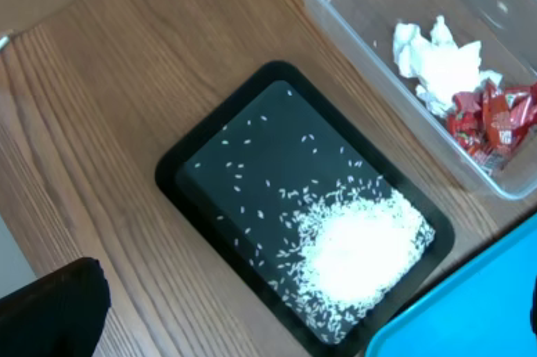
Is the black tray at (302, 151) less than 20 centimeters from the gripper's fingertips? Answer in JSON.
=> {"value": false}
